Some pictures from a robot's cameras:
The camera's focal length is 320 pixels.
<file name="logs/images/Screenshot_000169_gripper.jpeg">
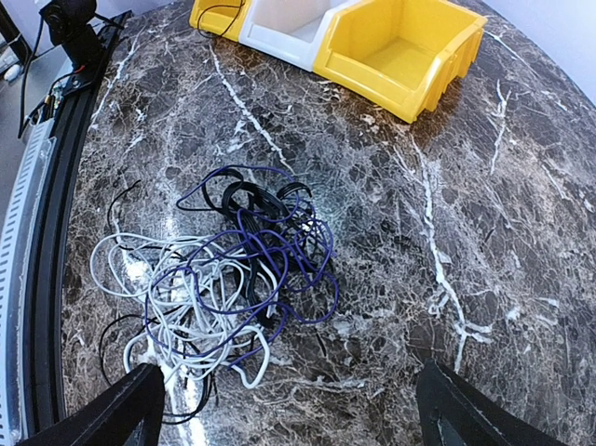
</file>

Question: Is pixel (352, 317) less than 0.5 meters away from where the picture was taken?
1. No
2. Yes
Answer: 2

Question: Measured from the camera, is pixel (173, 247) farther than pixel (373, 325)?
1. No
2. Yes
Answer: 2

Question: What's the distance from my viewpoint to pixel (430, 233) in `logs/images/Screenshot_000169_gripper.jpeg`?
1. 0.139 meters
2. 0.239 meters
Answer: 2

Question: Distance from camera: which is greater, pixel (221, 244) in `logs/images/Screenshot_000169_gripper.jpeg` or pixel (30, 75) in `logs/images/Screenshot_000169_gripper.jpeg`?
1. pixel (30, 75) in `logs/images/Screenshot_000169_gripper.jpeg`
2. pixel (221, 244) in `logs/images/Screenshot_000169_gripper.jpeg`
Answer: 1

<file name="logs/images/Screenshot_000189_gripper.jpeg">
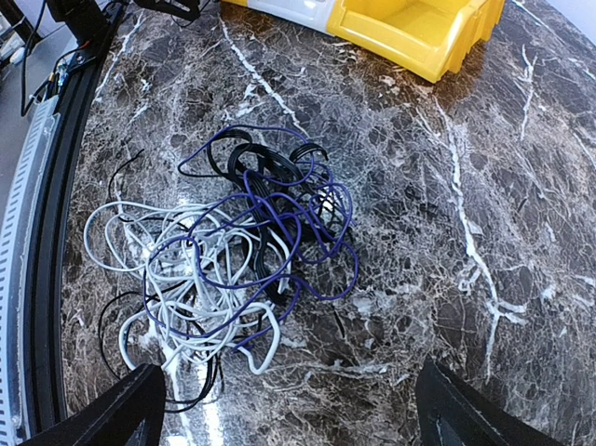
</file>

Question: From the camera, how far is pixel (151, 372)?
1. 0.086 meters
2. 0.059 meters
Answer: 1

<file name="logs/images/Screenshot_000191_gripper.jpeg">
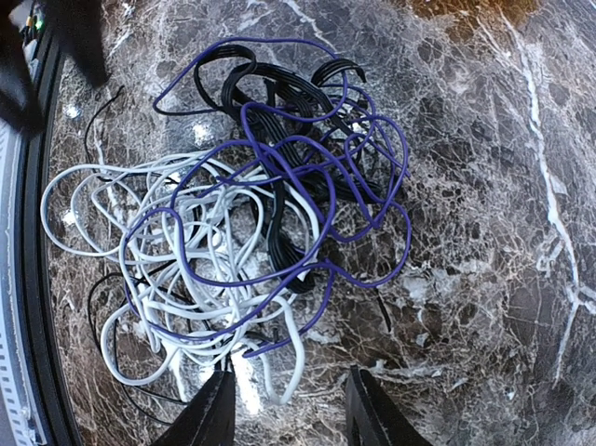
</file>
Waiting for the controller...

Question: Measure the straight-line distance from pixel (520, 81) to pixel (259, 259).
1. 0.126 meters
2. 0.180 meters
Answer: 2

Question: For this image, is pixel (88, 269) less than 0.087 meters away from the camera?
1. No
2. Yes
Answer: 1

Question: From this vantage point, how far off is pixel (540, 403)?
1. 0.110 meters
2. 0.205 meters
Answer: 1

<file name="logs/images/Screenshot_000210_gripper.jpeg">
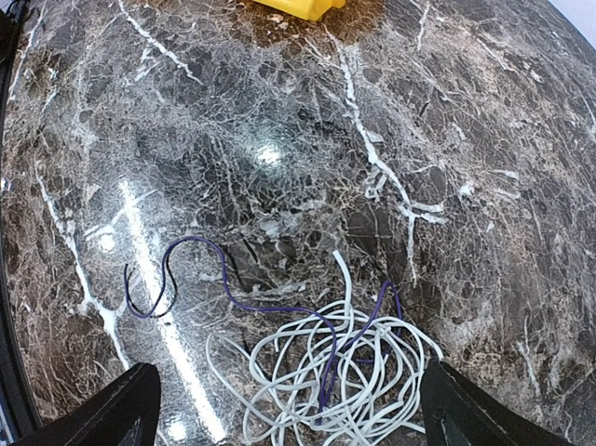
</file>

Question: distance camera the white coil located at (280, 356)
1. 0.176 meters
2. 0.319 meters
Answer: 1

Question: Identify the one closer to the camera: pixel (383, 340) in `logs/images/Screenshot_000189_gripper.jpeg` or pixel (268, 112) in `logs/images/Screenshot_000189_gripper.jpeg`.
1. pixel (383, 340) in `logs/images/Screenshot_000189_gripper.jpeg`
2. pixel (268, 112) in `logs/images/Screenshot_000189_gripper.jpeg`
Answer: 1

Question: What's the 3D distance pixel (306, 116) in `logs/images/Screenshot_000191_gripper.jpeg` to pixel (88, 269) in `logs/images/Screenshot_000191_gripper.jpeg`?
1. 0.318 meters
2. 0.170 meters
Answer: 2

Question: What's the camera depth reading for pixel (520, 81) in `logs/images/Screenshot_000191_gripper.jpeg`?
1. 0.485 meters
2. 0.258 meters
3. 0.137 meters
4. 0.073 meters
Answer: 3

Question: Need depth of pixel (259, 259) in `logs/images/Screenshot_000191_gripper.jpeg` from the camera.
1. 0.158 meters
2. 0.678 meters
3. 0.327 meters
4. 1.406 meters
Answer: 1

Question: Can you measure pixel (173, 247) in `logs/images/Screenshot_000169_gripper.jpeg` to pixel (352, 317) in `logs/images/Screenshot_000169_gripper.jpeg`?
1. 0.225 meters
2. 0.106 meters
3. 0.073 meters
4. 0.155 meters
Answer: 4

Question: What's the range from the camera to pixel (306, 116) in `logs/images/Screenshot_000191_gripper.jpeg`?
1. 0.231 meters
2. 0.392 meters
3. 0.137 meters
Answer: 3

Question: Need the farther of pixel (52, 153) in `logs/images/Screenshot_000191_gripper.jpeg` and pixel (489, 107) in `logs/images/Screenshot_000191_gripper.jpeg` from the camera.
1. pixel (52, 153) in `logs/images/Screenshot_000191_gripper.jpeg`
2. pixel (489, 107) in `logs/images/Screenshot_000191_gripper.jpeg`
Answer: 1

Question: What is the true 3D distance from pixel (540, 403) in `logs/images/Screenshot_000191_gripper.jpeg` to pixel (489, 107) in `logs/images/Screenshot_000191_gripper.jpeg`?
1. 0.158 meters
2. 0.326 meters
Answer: 1

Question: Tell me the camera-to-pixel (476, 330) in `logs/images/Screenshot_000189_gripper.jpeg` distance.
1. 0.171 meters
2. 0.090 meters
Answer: 1

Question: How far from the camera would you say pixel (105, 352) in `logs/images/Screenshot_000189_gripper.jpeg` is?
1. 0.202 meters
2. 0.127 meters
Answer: 1

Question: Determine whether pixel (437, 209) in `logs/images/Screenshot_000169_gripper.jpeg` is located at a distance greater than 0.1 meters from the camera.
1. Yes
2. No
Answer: 1

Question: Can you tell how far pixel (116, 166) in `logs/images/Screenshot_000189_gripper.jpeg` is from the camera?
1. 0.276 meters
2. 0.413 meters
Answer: 1

